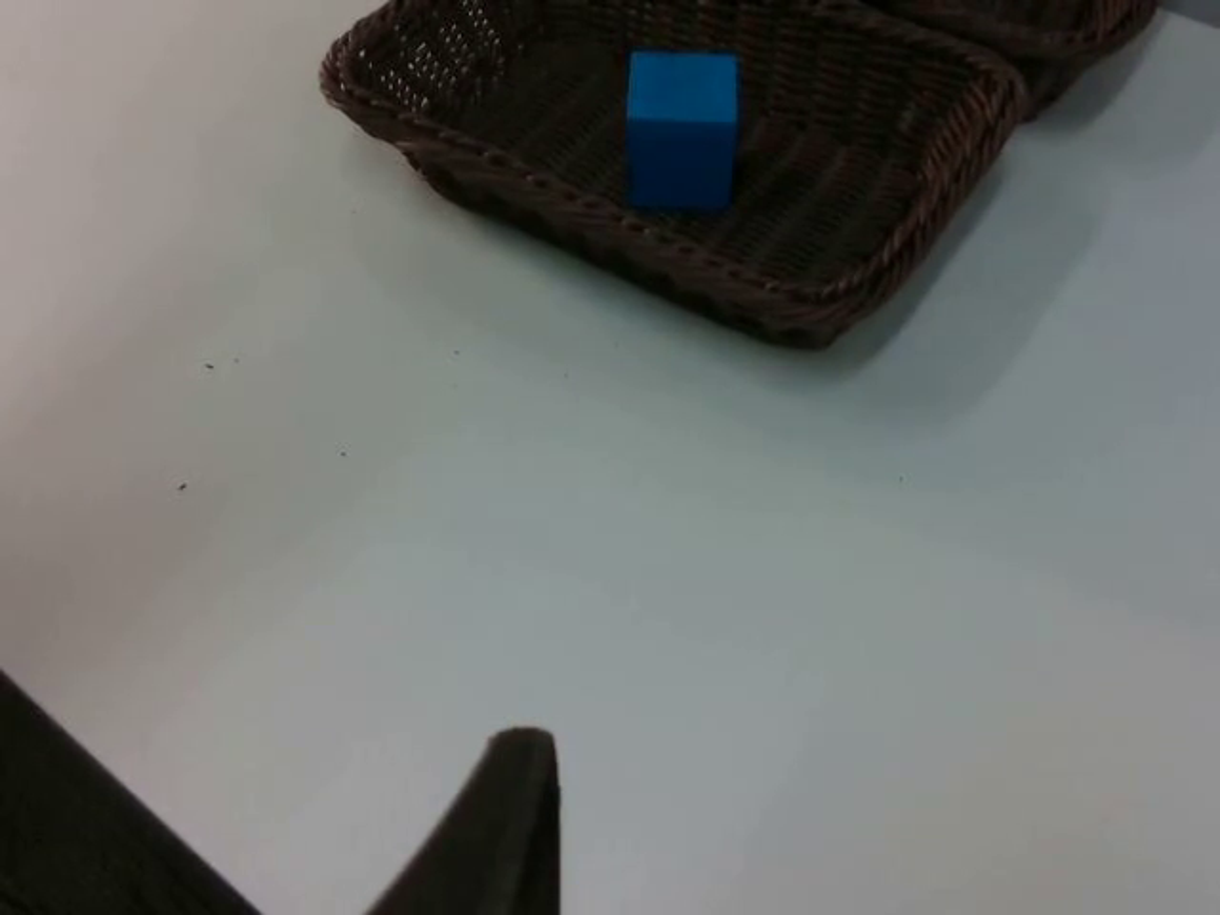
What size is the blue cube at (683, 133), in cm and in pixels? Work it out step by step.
Physical span ≈ 6.9 cm
Endpoints: (683, 52), (683, 208)
Span in the image = 208 - 52 = 156 px
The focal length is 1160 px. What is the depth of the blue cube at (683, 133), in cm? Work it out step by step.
Depth = focal length * physical span / span in the image = 1160 * 6.9 / 156 = 51.3 cm
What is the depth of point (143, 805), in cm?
39.7
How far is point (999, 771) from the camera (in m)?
0.397
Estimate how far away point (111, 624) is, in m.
0.440
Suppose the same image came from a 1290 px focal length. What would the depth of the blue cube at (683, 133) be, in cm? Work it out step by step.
Depth = focal length * physical span / span in the image = 1290 * 6.9 / 156 = 57.1 cm
